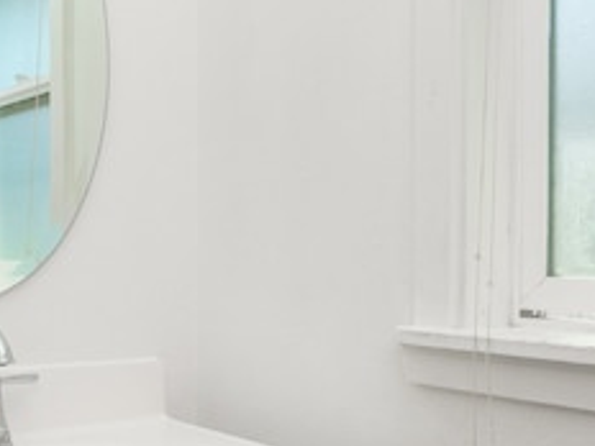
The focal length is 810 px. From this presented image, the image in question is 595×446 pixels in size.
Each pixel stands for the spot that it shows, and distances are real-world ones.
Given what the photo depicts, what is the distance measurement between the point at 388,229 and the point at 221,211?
37 cm

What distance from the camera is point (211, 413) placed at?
57.9 inches

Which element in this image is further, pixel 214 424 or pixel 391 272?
pixel 214 424

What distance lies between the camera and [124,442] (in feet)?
3.96

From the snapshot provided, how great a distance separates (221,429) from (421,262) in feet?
1.73

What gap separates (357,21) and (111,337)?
0.65m

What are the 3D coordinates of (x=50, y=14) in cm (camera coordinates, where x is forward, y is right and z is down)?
(132, -41, -35)

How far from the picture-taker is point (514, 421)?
104 cm

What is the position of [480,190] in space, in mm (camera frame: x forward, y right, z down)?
(1123, 232, -39)

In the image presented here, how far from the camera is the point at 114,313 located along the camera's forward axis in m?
1.37

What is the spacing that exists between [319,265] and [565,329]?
0.37 meters

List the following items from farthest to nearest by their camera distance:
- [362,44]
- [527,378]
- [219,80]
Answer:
[219,80]
[362,44]
[527,378]

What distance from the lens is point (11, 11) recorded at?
1.28 meters

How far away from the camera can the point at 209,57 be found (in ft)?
4.95

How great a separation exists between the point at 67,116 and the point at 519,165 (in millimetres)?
707

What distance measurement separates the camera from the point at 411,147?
3.85 feet

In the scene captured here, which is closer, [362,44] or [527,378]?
[527,378]

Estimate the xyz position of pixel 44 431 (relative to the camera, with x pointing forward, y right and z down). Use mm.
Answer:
(1232, -405, 336)

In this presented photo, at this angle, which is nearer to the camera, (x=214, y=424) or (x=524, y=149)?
(x=524, y=149)

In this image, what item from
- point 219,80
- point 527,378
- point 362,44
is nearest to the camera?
point 527,378

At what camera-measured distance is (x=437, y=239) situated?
3.71 ft

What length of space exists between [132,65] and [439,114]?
585 millimetres

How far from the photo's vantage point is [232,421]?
56.1 inches
